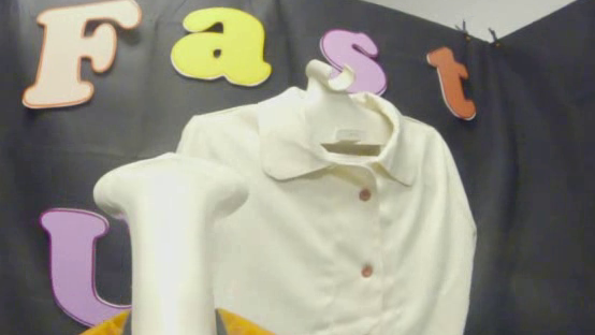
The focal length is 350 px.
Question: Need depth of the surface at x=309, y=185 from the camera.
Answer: approximately 38.5 cm

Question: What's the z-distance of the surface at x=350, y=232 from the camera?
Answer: approximately 38.6 cm

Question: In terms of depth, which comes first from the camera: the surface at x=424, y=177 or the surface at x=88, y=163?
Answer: the surface at x=424, y=177

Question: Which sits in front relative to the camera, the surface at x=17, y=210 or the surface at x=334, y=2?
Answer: the surface at x=17, y=210

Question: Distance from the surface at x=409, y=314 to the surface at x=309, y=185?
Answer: approximately 22.5 cm

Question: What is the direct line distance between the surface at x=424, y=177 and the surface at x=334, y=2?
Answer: approximately 80.2 cm

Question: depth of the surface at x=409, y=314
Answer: approximately 38.7 cm

